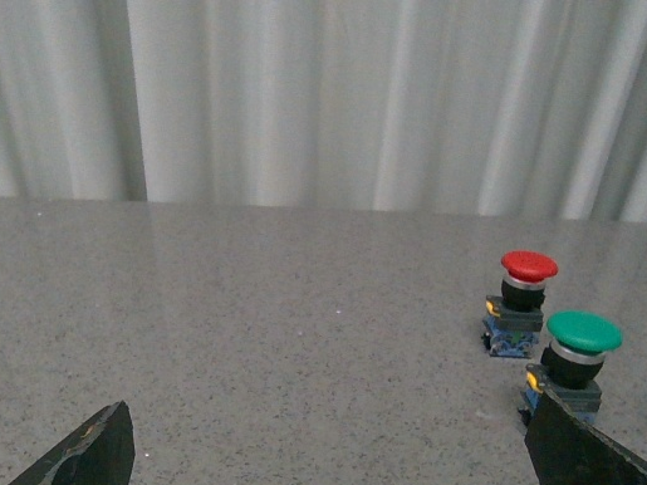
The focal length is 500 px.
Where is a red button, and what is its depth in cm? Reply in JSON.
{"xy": [530, 267], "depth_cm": 35.2}
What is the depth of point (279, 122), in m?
0.640
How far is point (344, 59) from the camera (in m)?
0.614
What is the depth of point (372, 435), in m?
0.309
